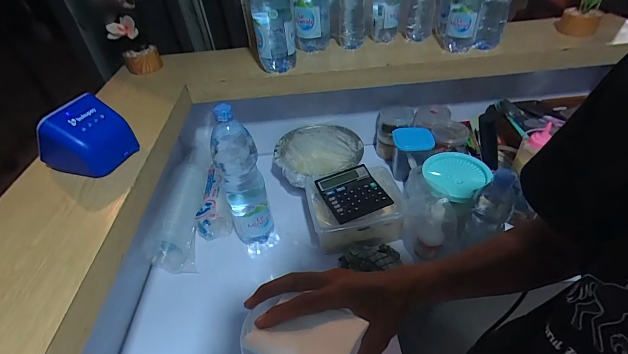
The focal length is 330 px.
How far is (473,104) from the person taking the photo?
97.7 centimetres

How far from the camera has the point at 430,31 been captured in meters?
0.87

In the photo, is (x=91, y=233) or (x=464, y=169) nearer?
(x=91, y=233)

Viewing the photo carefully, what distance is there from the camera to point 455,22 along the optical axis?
746mm

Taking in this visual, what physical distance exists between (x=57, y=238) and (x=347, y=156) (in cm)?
60.4

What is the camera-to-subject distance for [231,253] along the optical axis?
75.6 centimetres

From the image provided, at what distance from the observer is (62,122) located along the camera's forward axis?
476 millimetres

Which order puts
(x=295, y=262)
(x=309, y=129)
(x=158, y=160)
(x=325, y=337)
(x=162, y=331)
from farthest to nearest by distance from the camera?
(x=309, y=129), (x=295, y=262), (x=162, y=331), (x=158, y=160), (x=325, y=337)

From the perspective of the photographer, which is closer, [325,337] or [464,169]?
[325,337]

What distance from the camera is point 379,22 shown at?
866 mm

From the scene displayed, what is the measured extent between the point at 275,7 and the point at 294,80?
14.9 cm

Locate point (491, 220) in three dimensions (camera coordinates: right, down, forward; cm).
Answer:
(31.1, 7.7, 58.2)

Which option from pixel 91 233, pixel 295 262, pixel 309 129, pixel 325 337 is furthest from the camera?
pixel 309 129

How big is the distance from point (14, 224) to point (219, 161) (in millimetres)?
295

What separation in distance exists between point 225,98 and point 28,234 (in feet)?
1.48

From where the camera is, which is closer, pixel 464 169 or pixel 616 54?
pixel 464 169

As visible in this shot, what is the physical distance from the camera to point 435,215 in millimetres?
608

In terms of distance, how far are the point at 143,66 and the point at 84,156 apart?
359 mm

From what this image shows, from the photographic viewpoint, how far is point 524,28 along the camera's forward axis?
36.90 inches

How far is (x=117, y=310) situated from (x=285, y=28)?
63.4cm

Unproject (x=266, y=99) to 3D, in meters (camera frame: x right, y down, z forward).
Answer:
(-0.113, -0.186, 0.795)

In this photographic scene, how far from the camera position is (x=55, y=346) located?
0.33m

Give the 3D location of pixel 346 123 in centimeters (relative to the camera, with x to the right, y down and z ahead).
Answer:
(9.5, -15.6, 96.3)
